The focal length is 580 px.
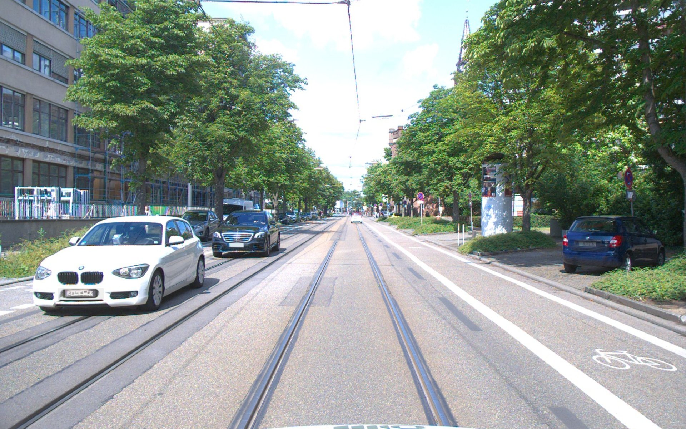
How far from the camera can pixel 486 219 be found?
1152 inches

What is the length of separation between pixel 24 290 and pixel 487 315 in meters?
9.07

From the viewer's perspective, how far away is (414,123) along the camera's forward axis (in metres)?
44.9

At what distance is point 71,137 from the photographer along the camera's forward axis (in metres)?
44.9

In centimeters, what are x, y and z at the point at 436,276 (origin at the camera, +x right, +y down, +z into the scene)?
(214, 153, 1411)

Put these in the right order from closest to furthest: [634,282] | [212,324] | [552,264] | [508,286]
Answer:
[212,324]
[634,282]
[508,286]
[552,264]

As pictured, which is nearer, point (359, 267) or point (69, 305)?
point (69, 305)

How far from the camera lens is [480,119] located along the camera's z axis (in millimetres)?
26411

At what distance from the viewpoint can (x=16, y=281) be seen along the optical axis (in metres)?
13.6

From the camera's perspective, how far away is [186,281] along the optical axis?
1057cm

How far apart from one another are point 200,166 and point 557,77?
2348 centimetres

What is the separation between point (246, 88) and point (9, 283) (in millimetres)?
27330

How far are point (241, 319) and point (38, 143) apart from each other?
37952mm

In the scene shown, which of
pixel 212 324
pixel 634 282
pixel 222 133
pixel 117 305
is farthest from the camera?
pixel 222 133

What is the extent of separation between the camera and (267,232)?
65.2 ft

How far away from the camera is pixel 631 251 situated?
581 inches

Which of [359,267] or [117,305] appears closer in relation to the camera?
[117,305]

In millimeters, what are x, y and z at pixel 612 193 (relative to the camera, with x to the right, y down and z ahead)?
(12485, -801, 27285)

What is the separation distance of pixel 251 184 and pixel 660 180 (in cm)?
3915

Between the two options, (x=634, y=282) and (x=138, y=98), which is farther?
(x=138, y=98)

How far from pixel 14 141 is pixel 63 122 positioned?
8.19m

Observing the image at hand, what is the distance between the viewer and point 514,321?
8.43 meters

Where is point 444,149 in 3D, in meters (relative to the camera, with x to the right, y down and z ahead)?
(7.08, -4.31, 42.56)
